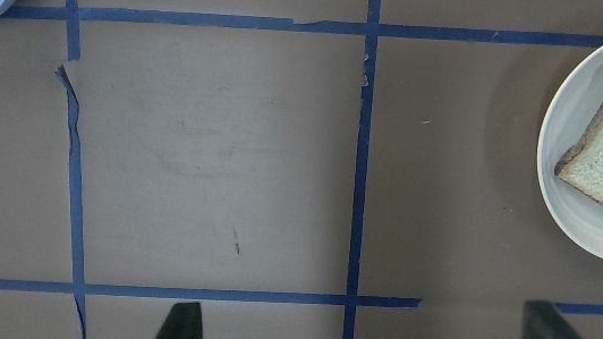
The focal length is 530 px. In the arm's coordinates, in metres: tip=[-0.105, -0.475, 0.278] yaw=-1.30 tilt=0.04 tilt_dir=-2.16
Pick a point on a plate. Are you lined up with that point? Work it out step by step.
Plate: pixel (589, 223)
Spot straight below the gripper: (325, 147)
Error right in the picture ≈ 0.226 m
Error up in the picture ≈ -0.073 m
Picture right, in the arm's axes = (cos(yaw), sin(yaw)) = (cos(-1.30), sin(-1.30)) = (0.267, -0.964)
Picture up, in the arm's axes = (-sin(yaw), cos(yaw)) = (0.964, 0.267)
Move = error right · picture right + error up · picture up = 0.226 · (0.267, -0.964) + (-0.073) · (0.964, 0.267) = (-0.010, -0.237) m
Target = tip + move = (-0.105, -0.475) + (-0.010, -0.237) = (-0.115, -0.712) m
Distance to move = √((-0.010)² + (-0.237)²) = 0.237 m
Lined up (within 0.02 m)? 0.237 ≥ 0.02, so no
